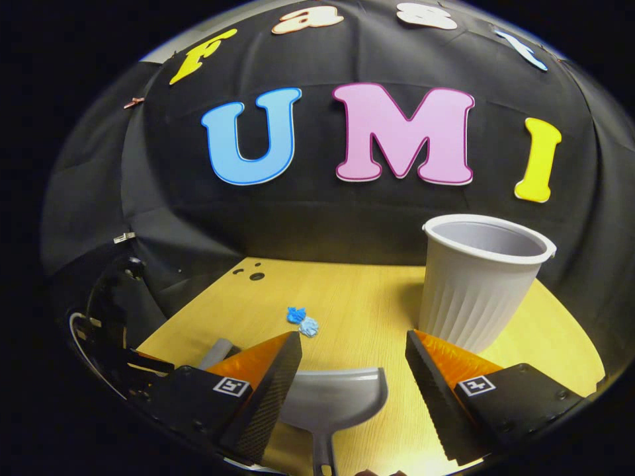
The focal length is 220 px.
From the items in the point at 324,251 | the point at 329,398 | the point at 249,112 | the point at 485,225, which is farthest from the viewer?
the point at 324,251

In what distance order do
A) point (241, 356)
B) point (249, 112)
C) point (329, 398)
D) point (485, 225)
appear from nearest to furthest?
point (241, 356) < point (329, 398) < point (485, 225) < point (249, 112)

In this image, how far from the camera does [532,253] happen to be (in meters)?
0.232

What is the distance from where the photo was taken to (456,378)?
62mm

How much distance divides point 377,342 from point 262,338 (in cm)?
25.6

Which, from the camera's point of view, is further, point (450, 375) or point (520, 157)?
point (520, 157)

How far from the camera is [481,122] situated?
0.336m

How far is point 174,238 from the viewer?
742 millimetres

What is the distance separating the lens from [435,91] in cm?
33.8

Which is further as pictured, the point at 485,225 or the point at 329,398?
the point at 485,225

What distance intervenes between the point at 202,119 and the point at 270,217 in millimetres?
472

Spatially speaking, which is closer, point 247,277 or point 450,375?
point 450,375

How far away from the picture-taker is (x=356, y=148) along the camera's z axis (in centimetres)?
47.2

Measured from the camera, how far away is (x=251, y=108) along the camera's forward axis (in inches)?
19.00

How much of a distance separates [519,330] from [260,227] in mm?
825

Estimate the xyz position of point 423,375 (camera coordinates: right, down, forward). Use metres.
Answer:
(0.055, 0.087, 0.082)

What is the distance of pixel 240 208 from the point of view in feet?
2.149

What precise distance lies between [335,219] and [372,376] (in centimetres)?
45.9

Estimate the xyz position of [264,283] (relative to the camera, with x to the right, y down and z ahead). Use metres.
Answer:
(-0.177, 0.164, 0.661)

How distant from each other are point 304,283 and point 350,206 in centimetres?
29.7

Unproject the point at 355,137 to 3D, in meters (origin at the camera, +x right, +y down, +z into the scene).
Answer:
(0.084, -0.281, 0.458)

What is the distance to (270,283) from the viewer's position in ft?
2.150

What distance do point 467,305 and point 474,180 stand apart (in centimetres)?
38.5
